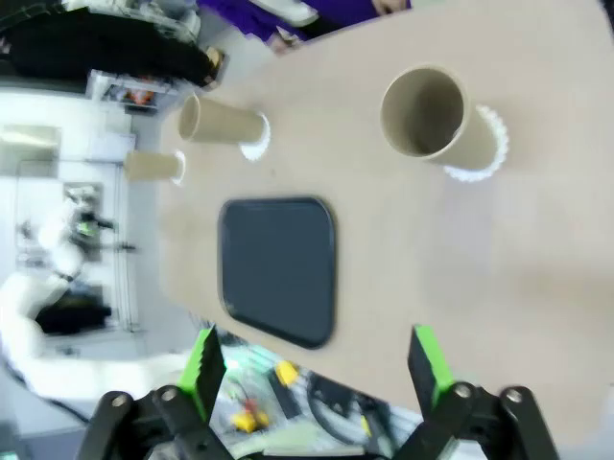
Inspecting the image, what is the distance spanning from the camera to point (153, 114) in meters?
3.30

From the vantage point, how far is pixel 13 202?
2.83 meters

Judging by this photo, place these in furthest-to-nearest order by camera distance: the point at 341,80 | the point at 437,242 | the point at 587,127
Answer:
the point at 341,80
the point at 437,242
the point at 587,127

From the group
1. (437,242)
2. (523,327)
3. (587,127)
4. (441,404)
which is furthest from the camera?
(437,242)

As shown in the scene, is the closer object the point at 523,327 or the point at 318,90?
the point at 523,327

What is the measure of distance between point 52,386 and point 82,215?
50.3 cm

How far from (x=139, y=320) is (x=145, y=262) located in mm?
844

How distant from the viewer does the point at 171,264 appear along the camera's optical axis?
3.315 ft

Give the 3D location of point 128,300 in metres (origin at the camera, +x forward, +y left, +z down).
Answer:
(3.700, 2.143, 0.739)

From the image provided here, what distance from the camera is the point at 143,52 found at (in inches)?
73.66

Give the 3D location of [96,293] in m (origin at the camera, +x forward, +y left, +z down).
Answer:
(3.431, 2.428, 0.636)

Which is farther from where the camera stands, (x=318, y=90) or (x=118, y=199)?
(x=118, y=199)

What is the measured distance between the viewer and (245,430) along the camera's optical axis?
915 mm

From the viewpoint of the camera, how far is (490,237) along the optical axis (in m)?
0.38

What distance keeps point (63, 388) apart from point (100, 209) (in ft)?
11.39

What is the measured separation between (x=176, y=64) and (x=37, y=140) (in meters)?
2.34

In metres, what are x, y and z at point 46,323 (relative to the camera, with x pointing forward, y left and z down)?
(2.968, 2.881, 0.937)

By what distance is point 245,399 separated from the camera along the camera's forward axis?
3.172 ft

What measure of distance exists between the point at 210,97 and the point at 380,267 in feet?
2.05

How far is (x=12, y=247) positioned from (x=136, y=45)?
2743 mm

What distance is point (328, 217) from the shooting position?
551mm

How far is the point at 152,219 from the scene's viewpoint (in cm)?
323.4

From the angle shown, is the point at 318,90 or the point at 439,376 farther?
the point at 318,90
